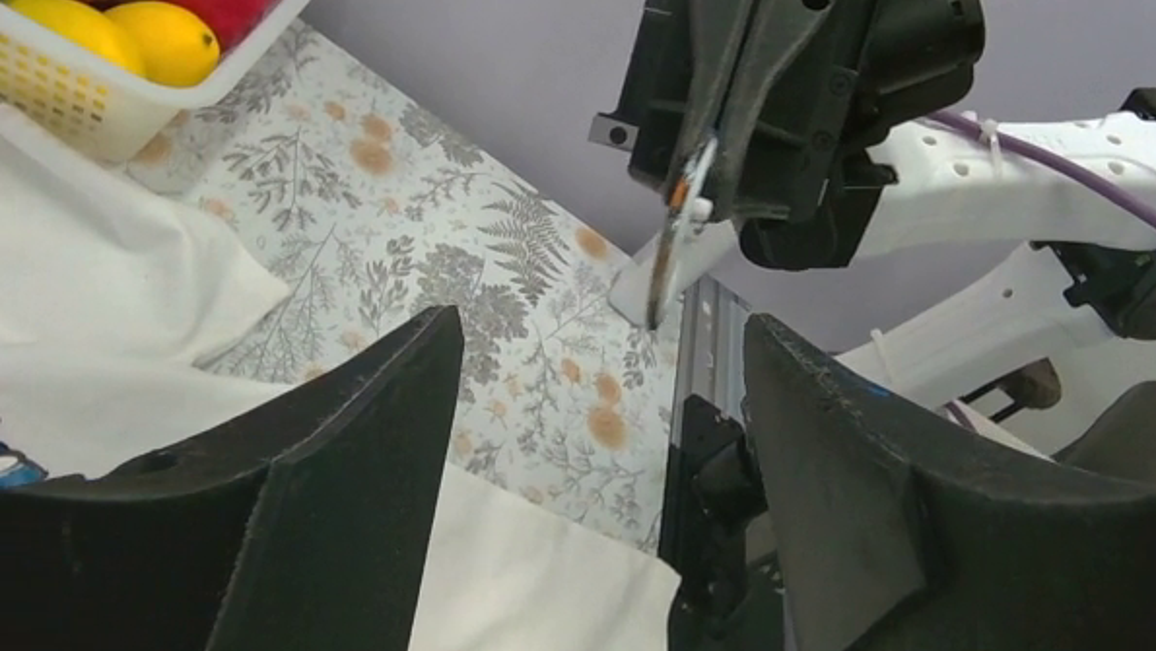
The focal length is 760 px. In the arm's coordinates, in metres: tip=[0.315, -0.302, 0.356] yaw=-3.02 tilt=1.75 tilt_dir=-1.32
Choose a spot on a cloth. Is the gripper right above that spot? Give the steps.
Cloth: at (119, 269)
Going straight down, the gripper lands: below the picture
Offset right in the picture ≈ -0.127 m
Offset up in the picture ≈ 0.232 m
Picture right, in the arm's axes = (cos(yaw), sin(yaw)) = (cos(-3.02), sin(-3.02)) = (-0.993, -0.121)
Picture up, in the arm's axes = (-sin(yaw), cos(yaw)) = (0.121, -0.993)
Move = offset right * picture right + offset up * picture up = -0.127 * (-0.993, -0.121) + 0.232 * (0.121, -0.993) = (0.154, -0.215) m
Target = tip + move = (0.315, -0.302) + (0.154, -0.215) = (0.469, -0.517) m
Length of the move = sqrt(0.154^2 + (-0.215)^2) = 0.264 m
Lined up (within 0.02 m)? 0.264 >= 0.02, so no
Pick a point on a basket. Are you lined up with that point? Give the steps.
Basket: at (105, 111)
Going straight down, the gripper lands: below the picture
Offset right in the picture ≈ -0.176 m
Offset up in the picture ≈ 0.284 m
Picture right, in the arm's axes = (cos(yaw), sin(yaw)) = (cos(-3.02), sin(-3.02)) = (-0.993, -0.121)
Picture up, in the arm's axes = (-sin(yaw), cos(yaw)) = (0.121, -0.993)
Move = offset right * picture right + offset up * picture up = -0.176 * (-0.993, -0.121) + 0.284 * (0.121, -0.993) = (0.209, -0.261) m
Target = tip + move = (0.315, -0.302) + (0.209, -0.261) = (0.524, -0.563) m
Length of the move = sqrt(0.209^2 + (-0.261)^2) = 0.334 m
Lined up (within 0.02 m)? 0.334 >= 0.02, so no
